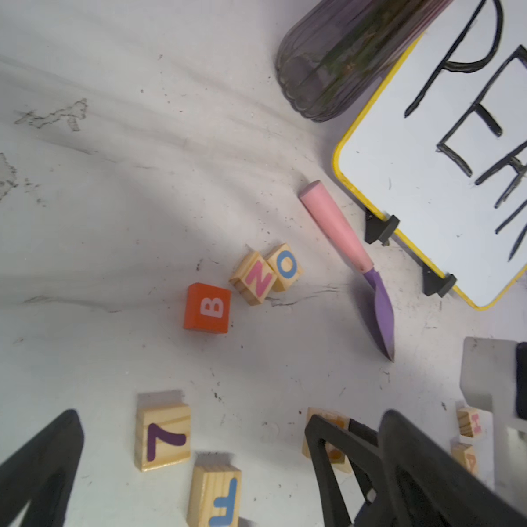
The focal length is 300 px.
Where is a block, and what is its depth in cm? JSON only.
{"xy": [216, 480], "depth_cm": 18.7}
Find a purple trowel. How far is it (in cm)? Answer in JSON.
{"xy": [316, 198], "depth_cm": 29.6}
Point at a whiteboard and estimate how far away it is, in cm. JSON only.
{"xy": [465, 150], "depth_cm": 34.5}
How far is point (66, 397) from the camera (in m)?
0.164
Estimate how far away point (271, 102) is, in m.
0.321
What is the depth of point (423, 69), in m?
0.305
